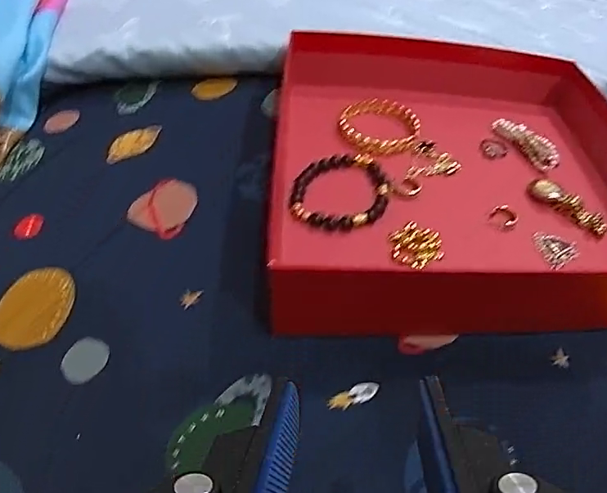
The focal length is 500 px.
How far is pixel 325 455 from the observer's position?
0.189 meters

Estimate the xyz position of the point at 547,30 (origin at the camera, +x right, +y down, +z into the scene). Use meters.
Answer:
(0.252, -0.231, 0.451)

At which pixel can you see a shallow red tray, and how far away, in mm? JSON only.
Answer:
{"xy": [485, 301], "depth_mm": 209}

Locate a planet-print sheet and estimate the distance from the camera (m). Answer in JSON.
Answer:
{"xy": [43, 317], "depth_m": 0.231}

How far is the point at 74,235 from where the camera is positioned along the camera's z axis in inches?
10.73

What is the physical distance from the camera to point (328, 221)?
273 mm

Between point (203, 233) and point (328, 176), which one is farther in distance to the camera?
point (328, 176)

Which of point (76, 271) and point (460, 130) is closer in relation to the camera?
point (76, 271)

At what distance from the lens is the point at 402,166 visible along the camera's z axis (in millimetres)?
320

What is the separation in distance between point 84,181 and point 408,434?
249 mm

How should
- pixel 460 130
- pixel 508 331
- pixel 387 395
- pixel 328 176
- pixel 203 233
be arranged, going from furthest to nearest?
pixel 460 130 > pixel 328 176 > pixel 203 233 > pixel 508 331 > pixel 387 395

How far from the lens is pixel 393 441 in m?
0.193

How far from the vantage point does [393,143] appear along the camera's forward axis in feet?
1.066

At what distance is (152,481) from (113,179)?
7.74 inches

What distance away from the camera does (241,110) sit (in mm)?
362

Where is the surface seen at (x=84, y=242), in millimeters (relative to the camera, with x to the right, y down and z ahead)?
(-125, -3, 268)

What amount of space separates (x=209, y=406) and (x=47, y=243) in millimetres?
146

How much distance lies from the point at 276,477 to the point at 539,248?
0.770 ft

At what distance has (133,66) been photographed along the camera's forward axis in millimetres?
373
